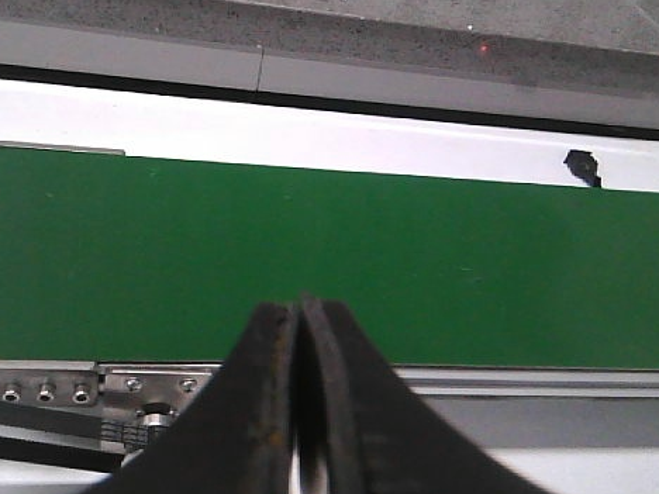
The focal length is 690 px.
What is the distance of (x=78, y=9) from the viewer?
1.724ft

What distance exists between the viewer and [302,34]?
22.23 inches

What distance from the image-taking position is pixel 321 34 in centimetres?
56.7

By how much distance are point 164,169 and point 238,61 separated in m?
0.205

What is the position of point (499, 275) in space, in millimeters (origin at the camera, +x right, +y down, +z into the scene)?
(96, 15, 401)

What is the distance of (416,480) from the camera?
2.70 inches

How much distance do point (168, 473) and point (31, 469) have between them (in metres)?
0.307

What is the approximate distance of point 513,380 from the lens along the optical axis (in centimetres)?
36.0

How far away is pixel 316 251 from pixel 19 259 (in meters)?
0.154

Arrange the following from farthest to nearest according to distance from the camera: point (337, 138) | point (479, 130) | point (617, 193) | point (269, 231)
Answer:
1. point (479, 130)
2. point (337, 138)
3. point (617, 193)
4. point (269, 231)

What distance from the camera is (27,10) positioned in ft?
1.710

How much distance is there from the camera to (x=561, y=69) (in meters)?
0.624

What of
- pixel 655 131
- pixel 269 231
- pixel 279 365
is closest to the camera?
pixel 279 365

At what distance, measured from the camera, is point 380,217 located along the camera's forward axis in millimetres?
417

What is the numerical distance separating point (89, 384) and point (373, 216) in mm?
190

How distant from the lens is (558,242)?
0.434 m

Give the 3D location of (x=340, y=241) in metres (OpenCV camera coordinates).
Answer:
(0.006, -0.003, 0.395)

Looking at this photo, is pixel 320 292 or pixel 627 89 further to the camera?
pixel 627 89

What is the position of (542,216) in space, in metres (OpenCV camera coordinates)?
(0.136, -0.020, 0.450)

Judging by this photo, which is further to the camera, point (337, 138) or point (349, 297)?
point (337, 138)

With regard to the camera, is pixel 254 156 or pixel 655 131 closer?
pixel 254 156

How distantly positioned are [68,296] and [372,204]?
186mm

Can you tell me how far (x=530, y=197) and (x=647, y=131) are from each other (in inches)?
12.05
